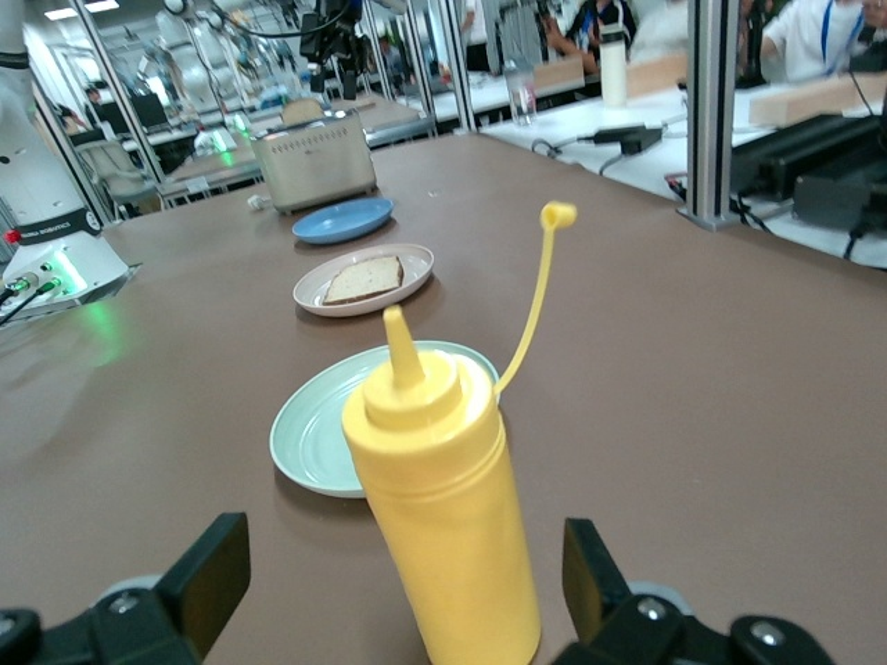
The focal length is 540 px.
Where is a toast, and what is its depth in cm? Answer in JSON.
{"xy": [370, 277], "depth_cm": 74.3}
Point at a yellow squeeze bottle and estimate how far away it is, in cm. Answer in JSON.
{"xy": [423, 428], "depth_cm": 18.7}
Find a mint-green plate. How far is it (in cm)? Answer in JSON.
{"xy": [309, 449], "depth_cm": 44.4}
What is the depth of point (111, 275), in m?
1.03
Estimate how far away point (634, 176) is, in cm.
95.8
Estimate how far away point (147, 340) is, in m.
0.75
